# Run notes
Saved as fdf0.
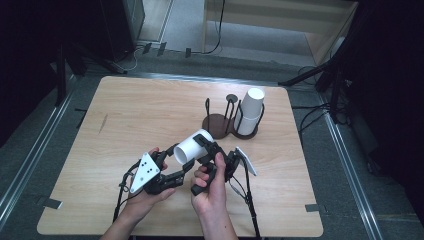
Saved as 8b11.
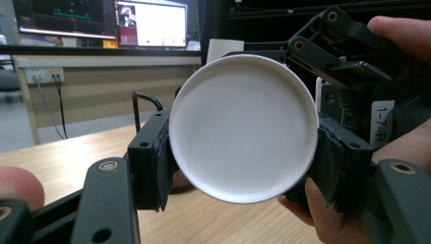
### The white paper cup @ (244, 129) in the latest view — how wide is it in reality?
Approx. 5.9 cm.

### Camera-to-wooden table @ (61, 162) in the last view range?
Approx. 34.8 cm.

